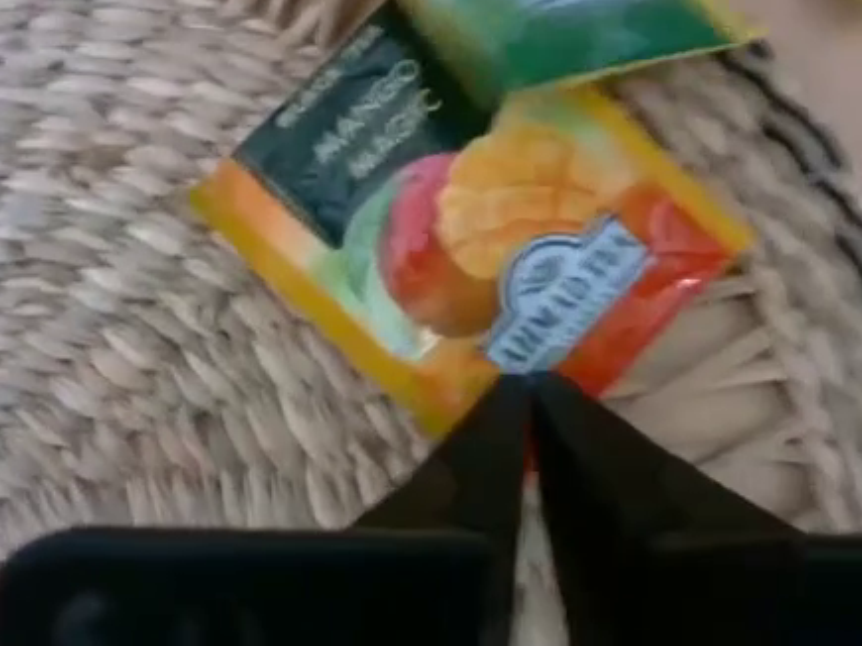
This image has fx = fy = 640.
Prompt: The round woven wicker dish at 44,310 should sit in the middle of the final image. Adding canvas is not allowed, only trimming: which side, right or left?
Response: right

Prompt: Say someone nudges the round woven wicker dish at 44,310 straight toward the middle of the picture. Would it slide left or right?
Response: right

